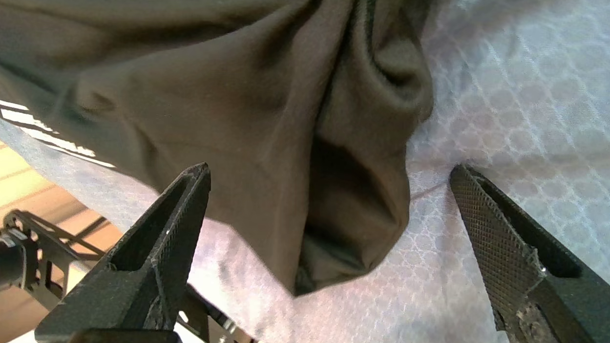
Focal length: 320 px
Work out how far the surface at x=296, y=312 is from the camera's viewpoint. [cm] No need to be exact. Around 21 cm.
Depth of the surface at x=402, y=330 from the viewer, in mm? That's 161 mm.
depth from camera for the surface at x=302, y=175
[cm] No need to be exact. Depth: 12 cm.
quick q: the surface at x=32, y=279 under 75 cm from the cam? yes
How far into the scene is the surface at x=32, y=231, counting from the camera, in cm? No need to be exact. It's roughly 53 cm from the lens.
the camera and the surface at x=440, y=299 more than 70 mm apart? yes
